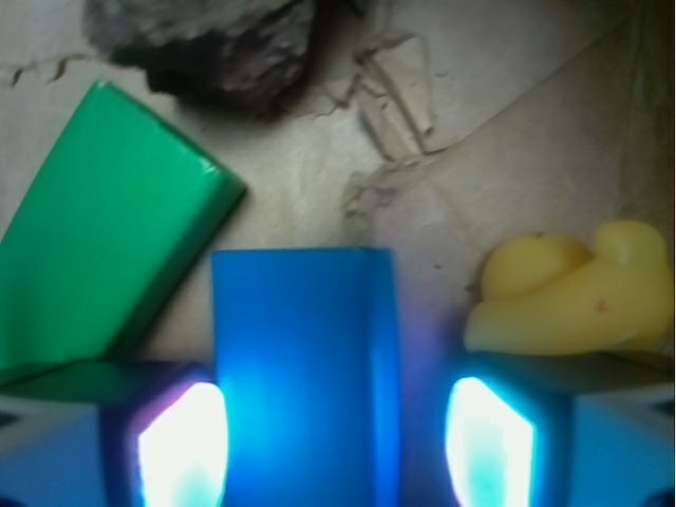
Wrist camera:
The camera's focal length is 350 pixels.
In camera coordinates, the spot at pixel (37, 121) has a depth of 2.8 inches.
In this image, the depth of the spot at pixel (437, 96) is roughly 2.5 inches.
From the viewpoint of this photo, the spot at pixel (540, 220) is 2.5 inches away.
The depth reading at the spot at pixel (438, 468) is 2.8 inches.
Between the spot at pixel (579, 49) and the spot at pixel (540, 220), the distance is 1.3 inches.
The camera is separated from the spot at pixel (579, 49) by 2.4 inches.
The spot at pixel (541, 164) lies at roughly 2.5 inches from the camera.
